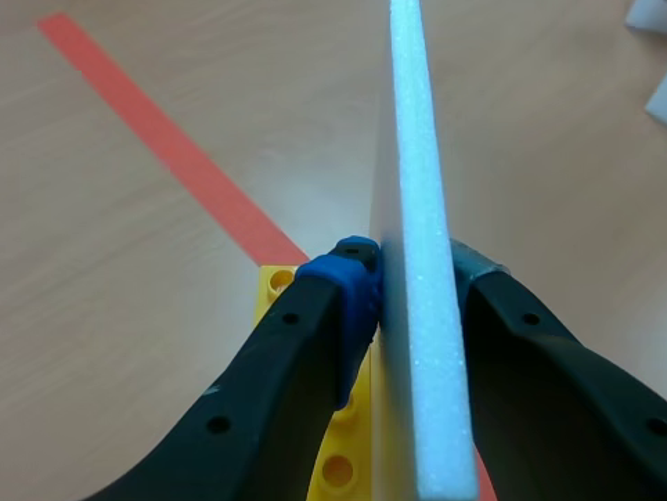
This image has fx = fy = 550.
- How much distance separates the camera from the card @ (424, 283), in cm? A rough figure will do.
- roughly 8cm
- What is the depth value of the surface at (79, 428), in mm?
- roughly 207mm
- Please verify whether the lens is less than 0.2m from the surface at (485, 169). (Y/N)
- N
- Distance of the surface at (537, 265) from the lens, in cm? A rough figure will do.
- roughly 25cm
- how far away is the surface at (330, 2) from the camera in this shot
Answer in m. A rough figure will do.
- roughly 0.36m
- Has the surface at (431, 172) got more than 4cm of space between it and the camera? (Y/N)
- Y
